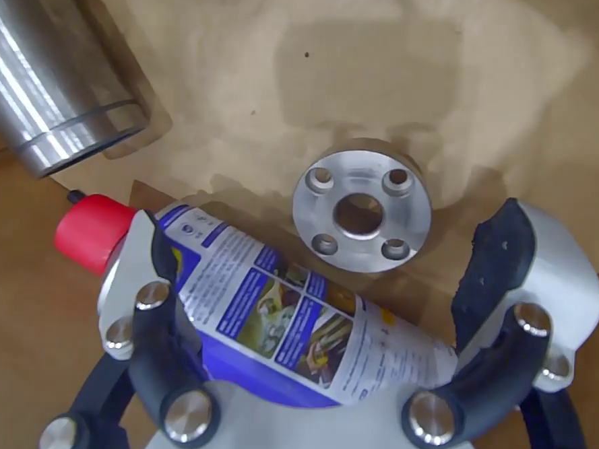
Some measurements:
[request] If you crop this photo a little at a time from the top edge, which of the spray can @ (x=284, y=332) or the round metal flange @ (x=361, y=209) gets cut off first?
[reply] the round metal flange
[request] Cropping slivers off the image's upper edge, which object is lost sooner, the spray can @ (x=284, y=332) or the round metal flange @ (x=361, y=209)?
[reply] the round metal flange
